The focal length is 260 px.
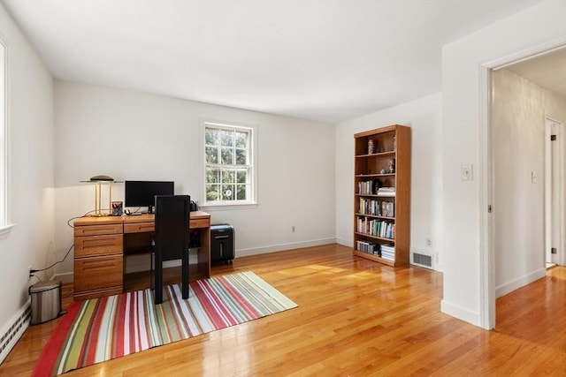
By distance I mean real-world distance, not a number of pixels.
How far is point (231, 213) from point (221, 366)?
2748 millimetres

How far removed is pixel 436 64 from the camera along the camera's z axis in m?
2.78

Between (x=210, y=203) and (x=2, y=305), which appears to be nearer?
(x=2, y=305)

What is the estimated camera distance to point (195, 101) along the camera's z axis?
397 centimetres

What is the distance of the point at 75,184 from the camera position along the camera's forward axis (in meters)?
3.24

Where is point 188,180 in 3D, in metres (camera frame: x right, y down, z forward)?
(-1.42, -0.12, 3.94)

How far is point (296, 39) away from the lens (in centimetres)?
231

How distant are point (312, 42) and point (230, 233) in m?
2.72

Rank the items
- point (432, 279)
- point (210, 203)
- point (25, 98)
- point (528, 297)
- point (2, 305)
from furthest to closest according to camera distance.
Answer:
point (210, 203) → point (432, 279) → point (528, 297) → point (25, 98) → point (2, 305)

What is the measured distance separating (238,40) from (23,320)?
295 cm

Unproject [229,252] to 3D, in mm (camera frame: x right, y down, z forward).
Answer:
(-794, 959, 3889)

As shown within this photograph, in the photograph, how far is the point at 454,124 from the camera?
2340mm

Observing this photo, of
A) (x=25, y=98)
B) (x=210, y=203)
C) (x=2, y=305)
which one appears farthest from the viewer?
(x=210, y=203)

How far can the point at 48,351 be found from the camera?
6.05 feet

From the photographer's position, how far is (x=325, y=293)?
2863 mm

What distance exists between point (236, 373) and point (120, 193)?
2.85 metres

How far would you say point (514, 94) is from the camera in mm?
2871

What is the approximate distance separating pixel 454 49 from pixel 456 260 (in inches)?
74.2

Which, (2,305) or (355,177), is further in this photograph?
(355,177)

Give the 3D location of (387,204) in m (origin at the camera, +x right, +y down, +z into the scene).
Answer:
(1.64, 0.25, 4.10)

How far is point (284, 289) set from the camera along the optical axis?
2998 mm

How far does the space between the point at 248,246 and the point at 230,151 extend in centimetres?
165
